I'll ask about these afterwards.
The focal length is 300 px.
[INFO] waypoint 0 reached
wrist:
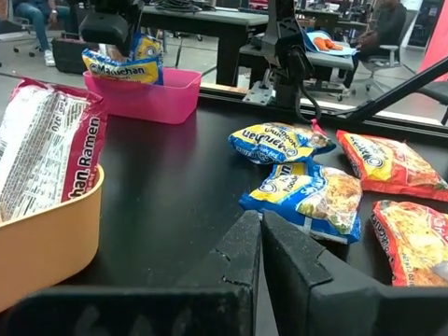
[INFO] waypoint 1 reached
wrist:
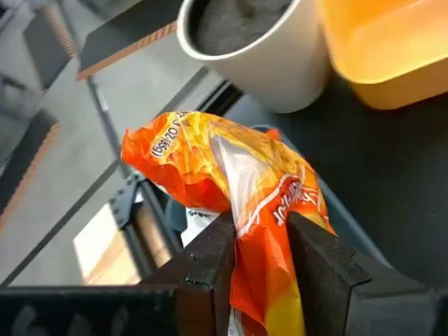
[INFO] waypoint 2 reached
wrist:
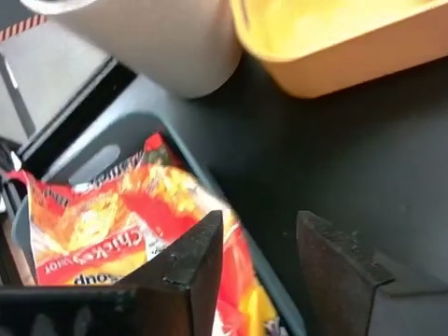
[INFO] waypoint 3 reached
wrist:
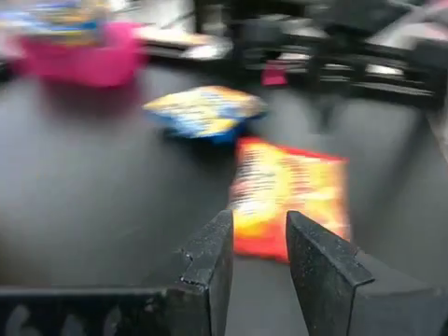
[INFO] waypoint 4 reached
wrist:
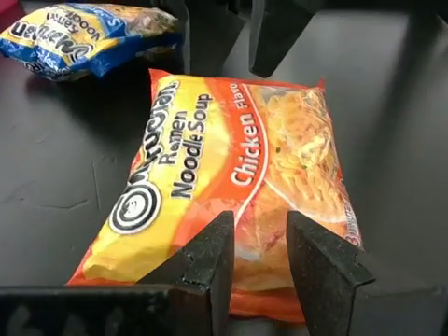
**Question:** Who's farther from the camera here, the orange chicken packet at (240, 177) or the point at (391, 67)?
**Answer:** the point at (391, 67)

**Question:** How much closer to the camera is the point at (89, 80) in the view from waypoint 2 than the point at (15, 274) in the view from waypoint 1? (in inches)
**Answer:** 71.7 inches

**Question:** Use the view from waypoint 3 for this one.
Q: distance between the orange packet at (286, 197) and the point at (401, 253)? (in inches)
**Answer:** 4.9 inches

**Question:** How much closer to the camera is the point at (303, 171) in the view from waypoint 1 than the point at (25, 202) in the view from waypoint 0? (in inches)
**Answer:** 4.4 inches

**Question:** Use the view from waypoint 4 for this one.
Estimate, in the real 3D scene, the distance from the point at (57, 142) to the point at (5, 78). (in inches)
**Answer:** 4.5 inches

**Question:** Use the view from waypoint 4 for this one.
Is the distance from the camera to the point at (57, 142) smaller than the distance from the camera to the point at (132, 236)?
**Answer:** no

